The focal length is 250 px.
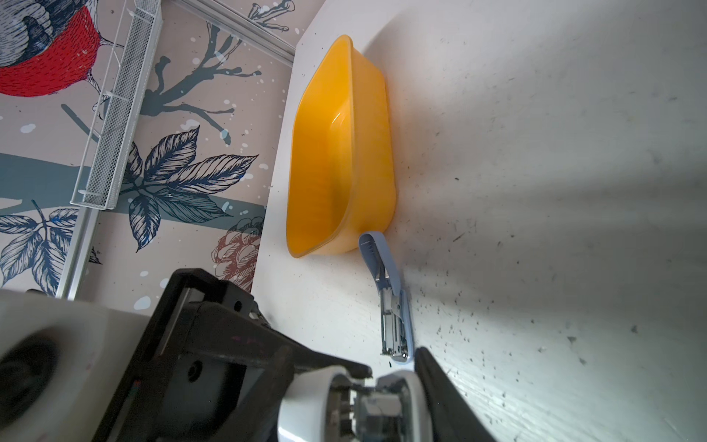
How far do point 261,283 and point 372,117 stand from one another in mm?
498

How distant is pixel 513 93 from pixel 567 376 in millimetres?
172

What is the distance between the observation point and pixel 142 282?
0.62 m

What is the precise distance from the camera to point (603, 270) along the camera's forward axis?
0.419ft

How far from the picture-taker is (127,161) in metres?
0.60

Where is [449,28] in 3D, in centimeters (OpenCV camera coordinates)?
(9.6, -17.4, 24.4)

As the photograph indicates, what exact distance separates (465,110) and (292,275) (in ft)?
1.23

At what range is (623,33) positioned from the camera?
0.449ft

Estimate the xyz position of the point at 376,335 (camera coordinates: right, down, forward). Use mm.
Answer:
(25, 113, 254)

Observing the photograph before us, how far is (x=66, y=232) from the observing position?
1.782 feet

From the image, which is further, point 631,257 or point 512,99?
point 512,99

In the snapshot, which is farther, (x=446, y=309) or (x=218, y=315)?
(x=446, y=309)

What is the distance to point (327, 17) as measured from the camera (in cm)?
55.9

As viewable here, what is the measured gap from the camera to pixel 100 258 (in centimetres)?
57.9

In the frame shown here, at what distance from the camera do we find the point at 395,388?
0.266 ft

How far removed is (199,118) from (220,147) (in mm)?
85

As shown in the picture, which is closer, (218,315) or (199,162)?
(218,315)

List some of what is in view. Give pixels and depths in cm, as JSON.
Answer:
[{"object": "white stapler", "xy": [311, 405], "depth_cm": 7.7}]
